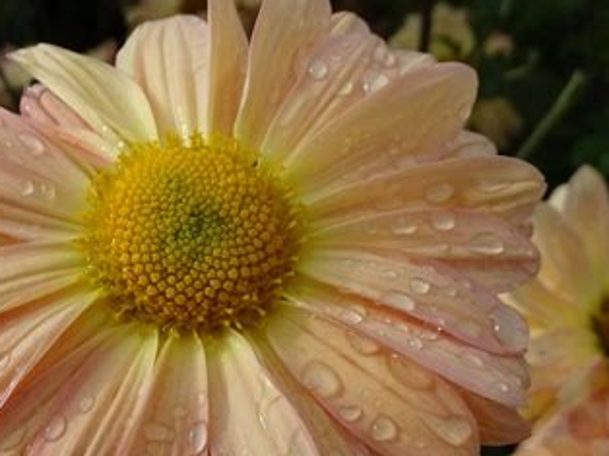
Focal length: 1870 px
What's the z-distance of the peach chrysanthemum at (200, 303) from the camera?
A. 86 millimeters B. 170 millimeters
B. 170 millimeters
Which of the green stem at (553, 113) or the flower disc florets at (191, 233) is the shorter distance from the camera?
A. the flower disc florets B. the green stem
A. the flower disc florets
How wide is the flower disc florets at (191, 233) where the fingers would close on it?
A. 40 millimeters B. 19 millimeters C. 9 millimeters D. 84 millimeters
B. 19 millimeters
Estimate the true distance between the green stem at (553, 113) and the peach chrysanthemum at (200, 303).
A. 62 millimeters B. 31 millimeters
A. 62 millimeters
